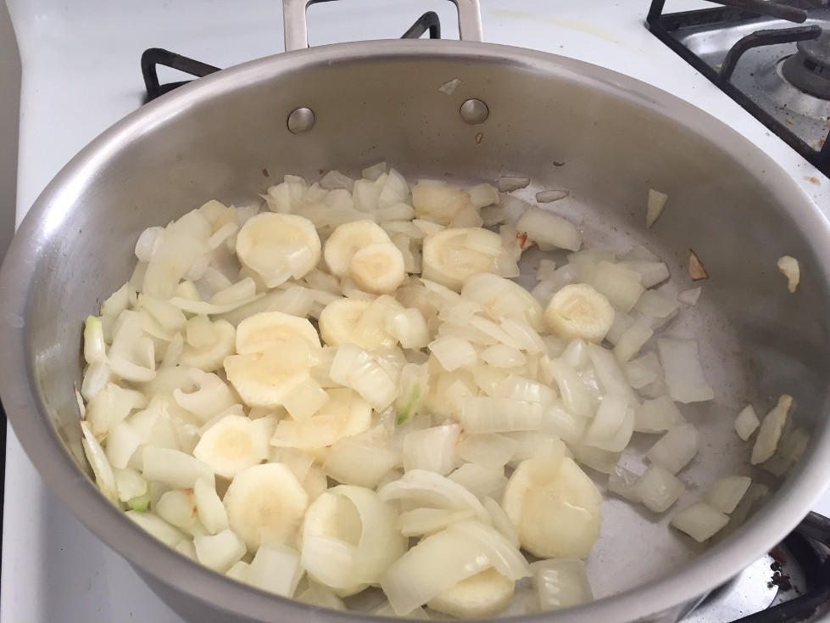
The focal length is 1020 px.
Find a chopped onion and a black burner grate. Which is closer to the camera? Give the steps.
Chopped onion: at (431, 569), depth ≈ 32.7 cm
Black burner grate: at (205, 70), depth ≈ 44.1 cm
Comparison: 32.7 < 44.1
Answer: chopped onion
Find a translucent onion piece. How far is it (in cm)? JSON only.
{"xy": [431, 493], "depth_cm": 35.1}
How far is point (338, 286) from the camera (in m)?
0.431
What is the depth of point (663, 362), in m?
0.415
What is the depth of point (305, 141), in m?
0.449
